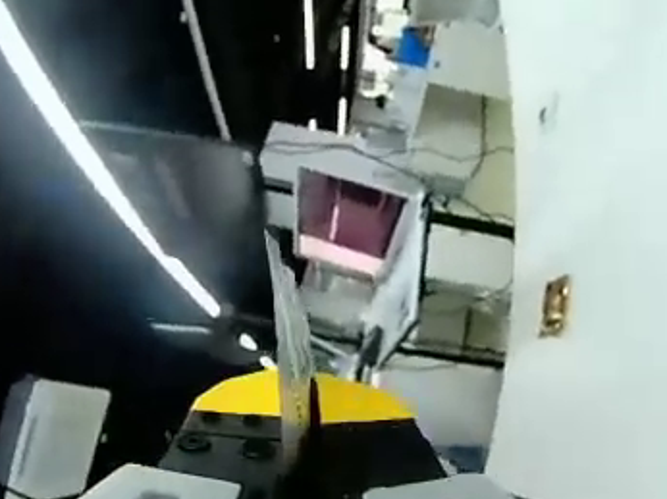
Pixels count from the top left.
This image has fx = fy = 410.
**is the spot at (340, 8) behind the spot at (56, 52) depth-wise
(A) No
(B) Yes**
(B) Yes

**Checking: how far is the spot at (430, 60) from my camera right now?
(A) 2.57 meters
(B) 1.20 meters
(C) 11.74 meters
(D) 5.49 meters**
(A) 2.57 meters

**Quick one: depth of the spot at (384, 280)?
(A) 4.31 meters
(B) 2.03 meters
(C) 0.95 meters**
(C) 0.95 meters

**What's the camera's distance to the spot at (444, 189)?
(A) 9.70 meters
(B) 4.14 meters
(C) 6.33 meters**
(B) 4.14 meters

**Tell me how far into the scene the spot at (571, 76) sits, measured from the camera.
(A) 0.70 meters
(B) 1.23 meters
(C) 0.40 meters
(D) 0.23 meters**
(C) 0.40 meters

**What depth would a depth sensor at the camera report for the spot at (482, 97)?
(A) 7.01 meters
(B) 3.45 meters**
(B) 3.45 meters

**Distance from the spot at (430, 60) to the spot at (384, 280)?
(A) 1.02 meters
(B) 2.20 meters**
(B) 2.20 meters

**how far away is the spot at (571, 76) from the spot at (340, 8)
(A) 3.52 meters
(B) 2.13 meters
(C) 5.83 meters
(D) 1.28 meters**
(C) 5.83 meters

